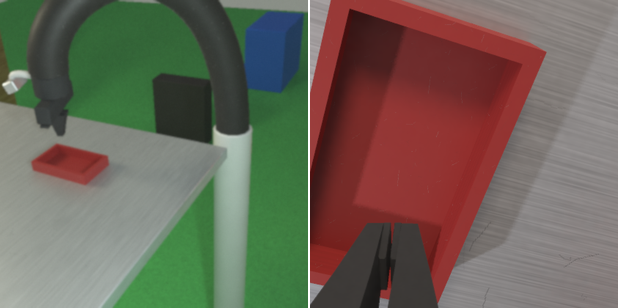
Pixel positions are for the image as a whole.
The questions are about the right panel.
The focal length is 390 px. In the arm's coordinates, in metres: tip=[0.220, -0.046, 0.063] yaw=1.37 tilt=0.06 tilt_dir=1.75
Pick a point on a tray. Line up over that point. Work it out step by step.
Tray: pixel (399, 131)
Where the gripper would land: (397, 139)
Gap right in the image ≈ 0.001 m
Gap up in the image ≈ 0.004 m
Image right, in the arm's axes = (cos(yaw), sin(yaw)) = (cos(1.37), sin(1.37)) = (0.199, 0.980)
Image up, in the arm's axes = (-sin(yaw), cos(yaw)) = (-0.980, 0.199)
Move = gap right × image right + gap up × image up = 0.001 × (0.199, 0.980) + 0.004 × (-0.980, 0.199) = (-0.004, 0.002) m
New position = tip + move = (0.220, -0.046) + (-0.004, 0.002) = (0.216, -0.044) m
Distance to move = √((-0.004)² + 0.002²) = 0.004 m
Lined up to begin with (within 0.02 m)? 0.004 < 0.02, so yes
